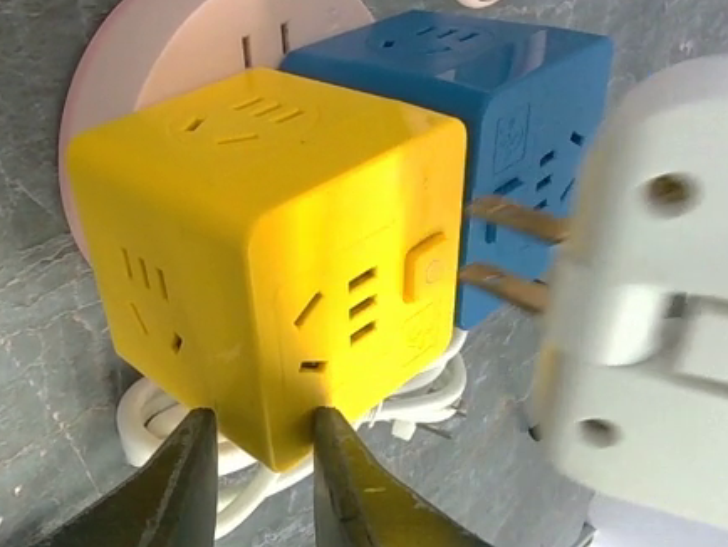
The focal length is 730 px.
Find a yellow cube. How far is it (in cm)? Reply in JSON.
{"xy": [270, 190], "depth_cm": 12.2}
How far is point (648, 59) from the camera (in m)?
0.406
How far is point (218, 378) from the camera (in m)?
0.142
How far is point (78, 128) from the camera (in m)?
0.172
